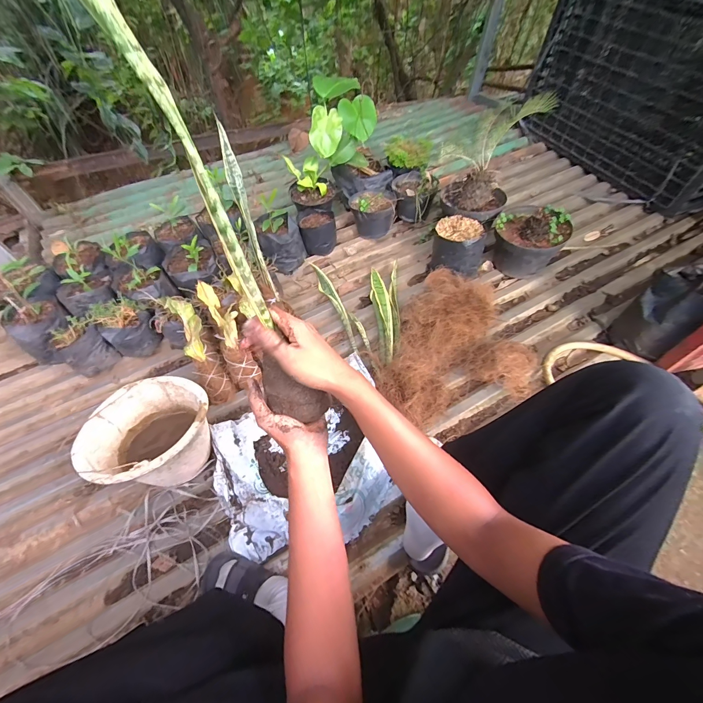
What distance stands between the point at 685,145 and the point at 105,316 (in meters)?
1.870

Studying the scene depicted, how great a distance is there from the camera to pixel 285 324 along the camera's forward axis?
1.261 ft

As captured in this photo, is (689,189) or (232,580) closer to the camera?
(232,580)

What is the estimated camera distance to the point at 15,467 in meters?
0.790

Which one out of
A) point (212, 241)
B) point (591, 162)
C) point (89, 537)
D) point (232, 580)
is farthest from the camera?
point (591, 162)

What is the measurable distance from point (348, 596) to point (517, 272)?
100.3cm

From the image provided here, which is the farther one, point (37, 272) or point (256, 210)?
point (256, 210)

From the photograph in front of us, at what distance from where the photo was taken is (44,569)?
2.237ft

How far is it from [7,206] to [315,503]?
180.0cm

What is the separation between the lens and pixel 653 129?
110.5cm

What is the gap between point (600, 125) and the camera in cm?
123.2

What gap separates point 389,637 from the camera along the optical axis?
1.454 feet

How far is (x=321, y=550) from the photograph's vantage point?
378mm

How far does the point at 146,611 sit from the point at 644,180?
6.204ft

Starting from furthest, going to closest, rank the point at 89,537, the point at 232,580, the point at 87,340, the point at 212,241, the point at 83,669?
the point at 212,241 > the point at 87,340 > the point at 89,537 > the point at 232,580 > the point at 83,669

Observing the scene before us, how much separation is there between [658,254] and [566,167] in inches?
20.81

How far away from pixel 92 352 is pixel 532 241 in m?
1.271

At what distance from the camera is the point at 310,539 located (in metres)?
0.381

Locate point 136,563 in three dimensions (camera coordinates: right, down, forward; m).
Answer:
(-0.434, 0.429, 0.657)

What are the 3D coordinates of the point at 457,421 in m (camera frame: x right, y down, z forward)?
(0.259, 0.171, 0.800)

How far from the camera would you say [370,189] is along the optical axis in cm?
120.2

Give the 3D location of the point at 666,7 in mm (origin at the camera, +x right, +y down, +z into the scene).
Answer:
(923, -1008, 956)

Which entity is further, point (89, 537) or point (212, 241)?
point (212, 241)
